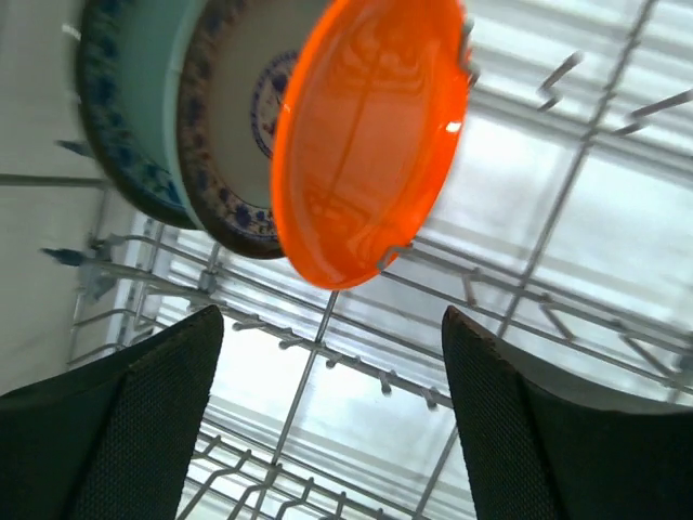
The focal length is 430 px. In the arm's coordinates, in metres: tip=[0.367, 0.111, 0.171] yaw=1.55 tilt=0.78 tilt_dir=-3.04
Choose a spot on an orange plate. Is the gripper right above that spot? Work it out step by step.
Orange plate: at (371, 118)
Going straight down, the gripper lands at: (351, 282)
Gap right in the picture ≈ 0.010 m
Gap up in the picture ≈ 0.078 m
Picture right, in the arm's axes = (cos(yaw), sin(yaw)) = (cos(1.55), sin(1.55)) = (0.021, 1.000)
Picture up, in the arm's axes = (-sin(yaw), cos(yaw)) = (-1.000, 0.021)
Move = gap right × picture right + gap up × picture up = 0.010 × (0.021, 1.000) + 0.078 × (-1.000, 0.021) = (-0.078, 0.012) m
Target = tip + move = (0.367, 0.111) + (-0.078, 0.012) = (0.289, 0.123) m
Length of the move = √((-0.078)² + 0.012²) = 0.079 m
Lined up (within 0.02 m)? 0.079 ≥ 0.02, so no
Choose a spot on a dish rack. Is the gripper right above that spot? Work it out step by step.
Dish rack: at (253, 470)
Going straight down, the gripper lands at: (351, 282)
Gap right in the picture ≈ -0.086 m
Gap up in the picture ≈ -0.166 m
Picture right, in the arm's axes = (cos(yaw), sin(yaw)) = (cos(1.55), sin(1.55)) = (0.021, 1.000)
Picture up, in the arm's axes = (-sin(yaw), cos(yaw)) = (-1.000, 0.021)
Move = gap right × picture right + gap up × picture up = -0.086 × (0.021, 1.000) + (-0.166) × (-1.000, 0.021) = (0.164, -0.089) m
Target = tip + move = (0.367, 0.111) + (0.164, -0.089) = (0.531, 0.022) m
Length of the move = √(0.164² + (-0.089)²) = 0.187 m
Lined up (within 0.02 m)? 0.187 ≥ 0.02, so no
